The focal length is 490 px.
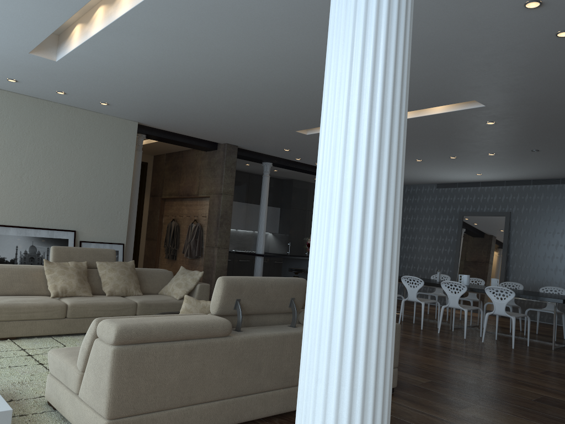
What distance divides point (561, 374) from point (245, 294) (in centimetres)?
416

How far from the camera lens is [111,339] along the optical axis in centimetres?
256

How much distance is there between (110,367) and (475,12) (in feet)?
11.2

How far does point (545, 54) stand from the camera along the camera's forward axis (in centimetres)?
423

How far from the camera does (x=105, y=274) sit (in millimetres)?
5979

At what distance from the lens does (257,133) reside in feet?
27.0

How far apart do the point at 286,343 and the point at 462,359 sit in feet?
10.9

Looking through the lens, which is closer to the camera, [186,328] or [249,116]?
[186,328]

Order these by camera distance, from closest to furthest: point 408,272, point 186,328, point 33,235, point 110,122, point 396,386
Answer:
point 186,328 < point 396,386 < point 33,235 < point 110,122 < point 408,272

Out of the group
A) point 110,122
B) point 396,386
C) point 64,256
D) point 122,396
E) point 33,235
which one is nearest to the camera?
point 122,396

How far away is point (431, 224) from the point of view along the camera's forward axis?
12240mm

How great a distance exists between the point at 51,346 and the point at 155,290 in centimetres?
183

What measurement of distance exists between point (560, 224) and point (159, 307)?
27.3 feet

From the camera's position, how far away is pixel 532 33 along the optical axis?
3861 millimetres

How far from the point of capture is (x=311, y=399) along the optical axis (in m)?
0.88

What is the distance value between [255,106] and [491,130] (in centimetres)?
329

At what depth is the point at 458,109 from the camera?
6.03 metres

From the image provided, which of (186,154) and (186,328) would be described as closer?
(186,328)

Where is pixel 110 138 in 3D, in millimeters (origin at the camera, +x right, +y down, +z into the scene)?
(-2735, -1168, 7762)

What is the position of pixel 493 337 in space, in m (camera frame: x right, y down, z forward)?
(3.29, 1.95, 7.62)

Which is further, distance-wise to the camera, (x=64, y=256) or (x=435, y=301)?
(x=435, y=301)

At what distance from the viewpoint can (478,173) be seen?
34.0 feet

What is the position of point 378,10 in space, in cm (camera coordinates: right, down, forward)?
(18, -37, 91)
